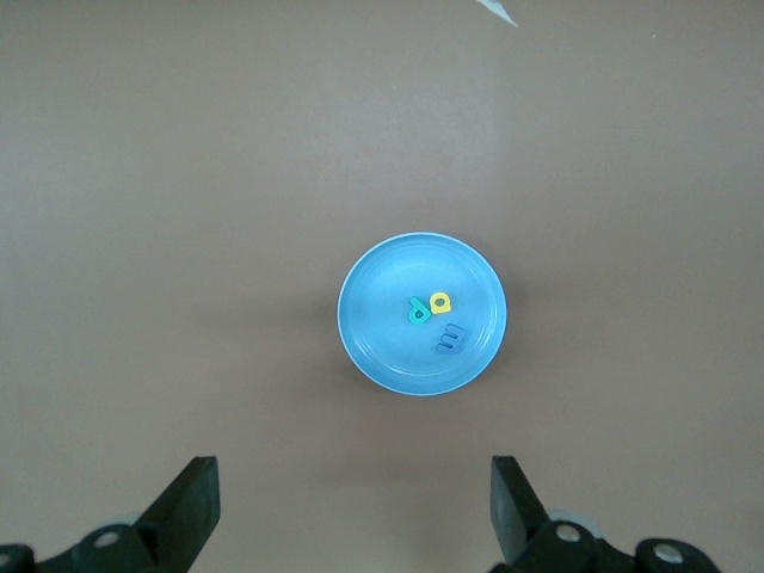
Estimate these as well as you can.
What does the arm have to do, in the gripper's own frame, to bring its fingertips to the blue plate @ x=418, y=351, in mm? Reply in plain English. Shift 50 mm right, 46 mm down and 400 mm forward.
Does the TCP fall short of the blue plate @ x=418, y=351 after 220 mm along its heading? Yes
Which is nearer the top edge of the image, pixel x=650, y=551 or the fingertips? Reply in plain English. The fingertips are nearer the top of the image than pixel x=650, y=551.
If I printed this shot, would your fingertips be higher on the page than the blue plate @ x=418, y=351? No.
